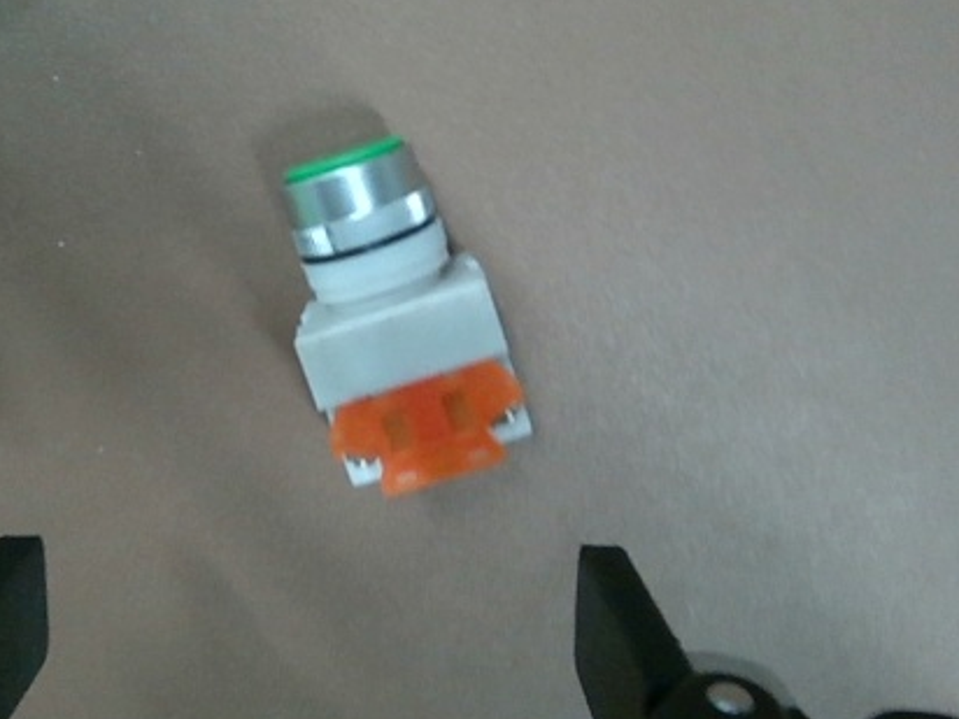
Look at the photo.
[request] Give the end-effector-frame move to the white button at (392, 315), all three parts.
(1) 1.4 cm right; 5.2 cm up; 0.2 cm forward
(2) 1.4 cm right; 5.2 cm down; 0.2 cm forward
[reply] 1
